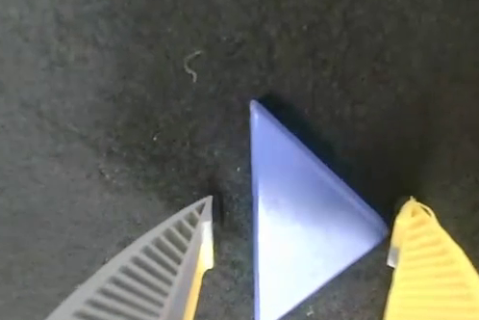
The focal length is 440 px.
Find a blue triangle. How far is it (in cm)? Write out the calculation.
Pixel: (299, 220)
Edges: (253, 216), (378, 214)
Apparent span = √((378 - 253)² + (216 - 214)²) = 125 px
True span ≈ 3.1 cm
Depth = focal length × true span / apparent span = 440 × 3.1 / 125 = 10.9 cm
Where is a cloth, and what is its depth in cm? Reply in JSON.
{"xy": [87, 34], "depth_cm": 8.8}
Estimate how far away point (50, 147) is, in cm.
9.8
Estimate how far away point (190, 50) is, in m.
0.089
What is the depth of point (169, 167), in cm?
9.9
